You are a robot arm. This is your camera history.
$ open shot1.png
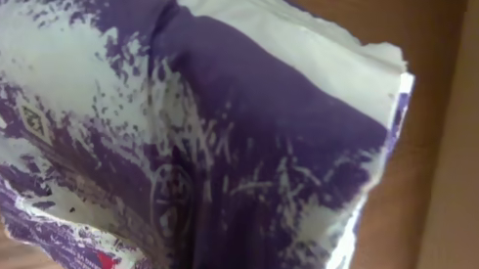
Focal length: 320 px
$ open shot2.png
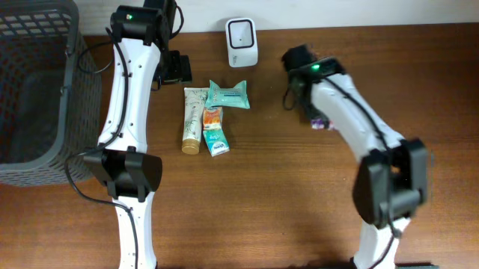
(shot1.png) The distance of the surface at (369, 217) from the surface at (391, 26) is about 24 cm.
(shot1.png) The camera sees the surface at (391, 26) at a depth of 39 cm.
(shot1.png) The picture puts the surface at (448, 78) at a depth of 53 cm.
